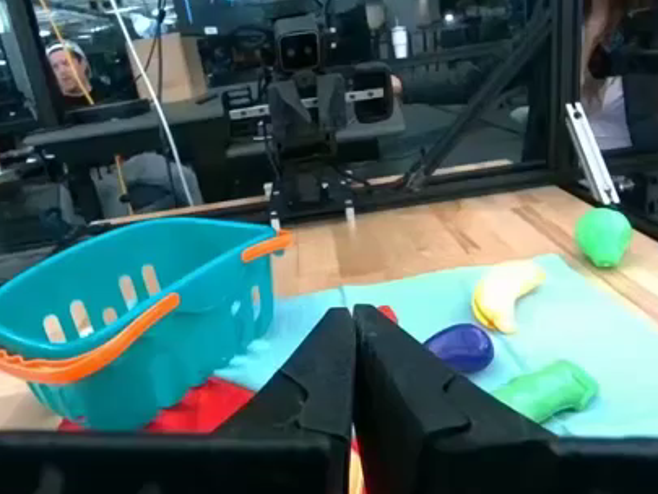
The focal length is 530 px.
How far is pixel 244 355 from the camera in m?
0.443

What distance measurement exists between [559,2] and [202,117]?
64.9cm

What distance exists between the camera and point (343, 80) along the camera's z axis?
1.947 feet

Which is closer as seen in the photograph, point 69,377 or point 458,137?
point 69,377

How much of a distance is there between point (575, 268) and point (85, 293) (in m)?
0.458

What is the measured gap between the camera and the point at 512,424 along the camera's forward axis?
0.062 metres

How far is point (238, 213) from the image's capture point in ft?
2.600

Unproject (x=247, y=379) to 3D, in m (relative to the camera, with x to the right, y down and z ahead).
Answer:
(-0.064, 0.103, 0.409)

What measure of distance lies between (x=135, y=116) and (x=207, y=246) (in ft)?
2.333

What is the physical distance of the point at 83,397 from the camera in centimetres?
33.5

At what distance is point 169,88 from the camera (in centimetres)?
118.9

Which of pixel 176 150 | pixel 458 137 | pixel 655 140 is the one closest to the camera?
pixel 458 137

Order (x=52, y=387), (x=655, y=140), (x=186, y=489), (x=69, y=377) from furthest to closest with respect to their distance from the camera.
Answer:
(x=655, y=140) → (x=52, y=387) → (x=69, y=377) → (x=186, y=489)

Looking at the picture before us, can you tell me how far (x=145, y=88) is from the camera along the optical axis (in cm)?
111.5

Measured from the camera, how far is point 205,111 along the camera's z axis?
1.069 meters

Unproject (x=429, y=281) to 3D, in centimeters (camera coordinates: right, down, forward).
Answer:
(9.8, 3.4, 52.4)

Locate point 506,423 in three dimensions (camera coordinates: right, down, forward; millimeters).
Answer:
(20, 20, 62)

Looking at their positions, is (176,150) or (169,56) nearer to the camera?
(176,150)

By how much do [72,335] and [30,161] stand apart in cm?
174.8

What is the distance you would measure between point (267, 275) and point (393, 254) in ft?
0.688

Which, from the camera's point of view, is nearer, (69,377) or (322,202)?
(69,377)

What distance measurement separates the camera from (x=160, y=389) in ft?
1.193

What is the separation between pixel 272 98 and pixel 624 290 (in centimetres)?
38.2
